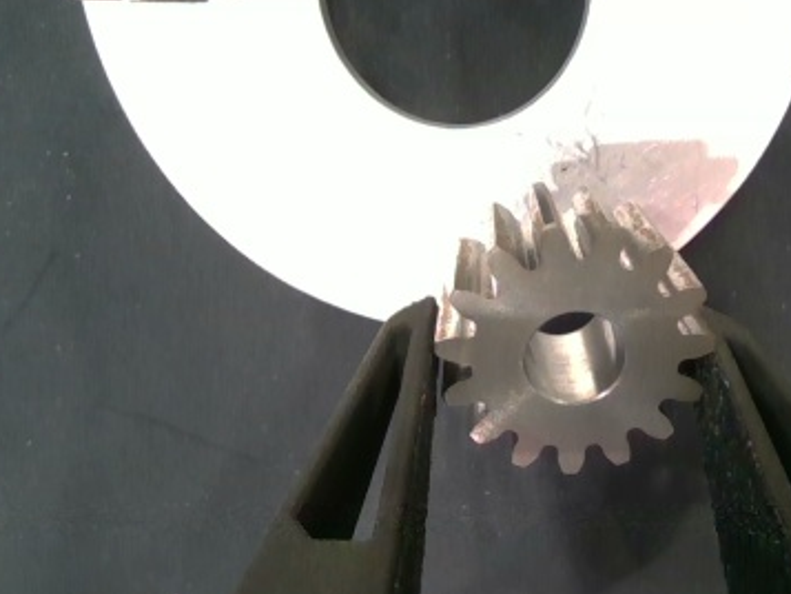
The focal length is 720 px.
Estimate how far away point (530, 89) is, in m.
0.146
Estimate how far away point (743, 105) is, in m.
0.145
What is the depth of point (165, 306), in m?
0.165
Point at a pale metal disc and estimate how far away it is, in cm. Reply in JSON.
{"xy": [340, 187], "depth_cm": 14.8}
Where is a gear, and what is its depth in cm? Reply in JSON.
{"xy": [605, 315], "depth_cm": 10.6}
